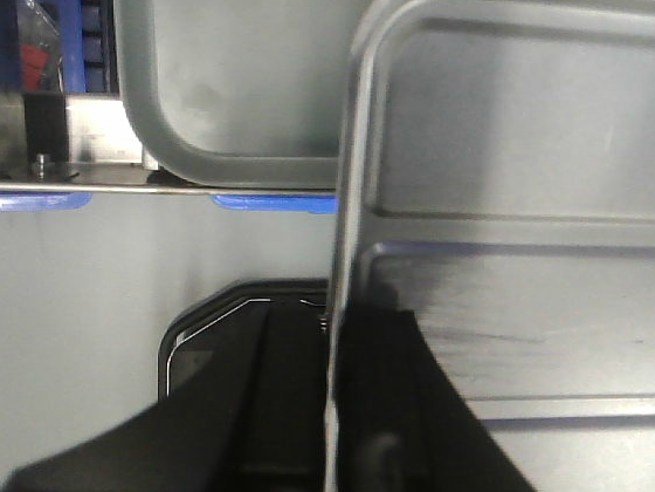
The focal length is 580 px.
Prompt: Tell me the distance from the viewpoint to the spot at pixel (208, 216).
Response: 96.6 centimeters.

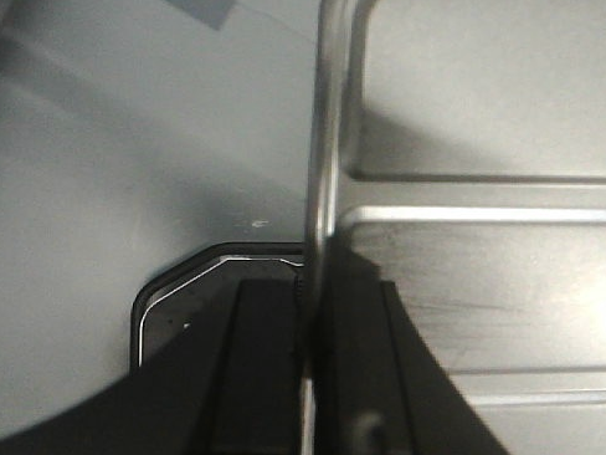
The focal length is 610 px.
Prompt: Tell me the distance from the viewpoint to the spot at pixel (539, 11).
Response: 12.6 centimeters.

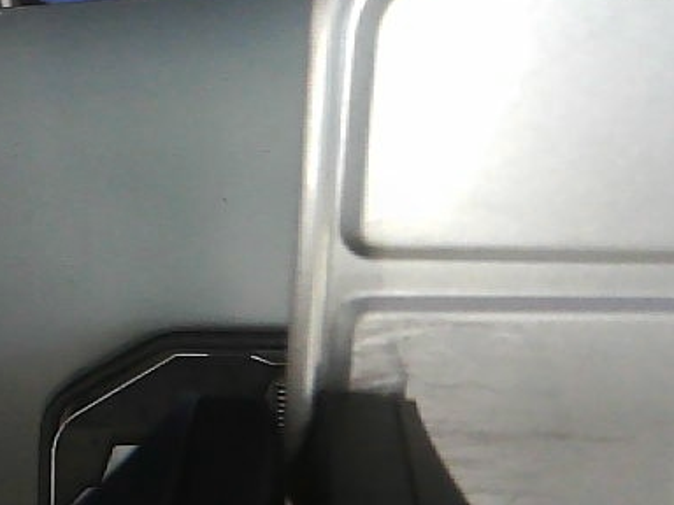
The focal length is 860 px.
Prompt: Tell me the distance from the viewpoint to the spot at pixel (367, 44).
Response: 11.7 centimeters.

